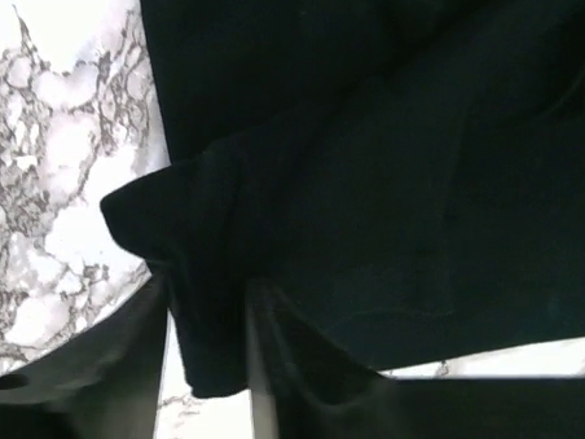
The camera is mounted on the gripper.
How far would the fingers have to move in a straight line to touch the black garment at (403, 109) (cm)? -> 8.6 cm
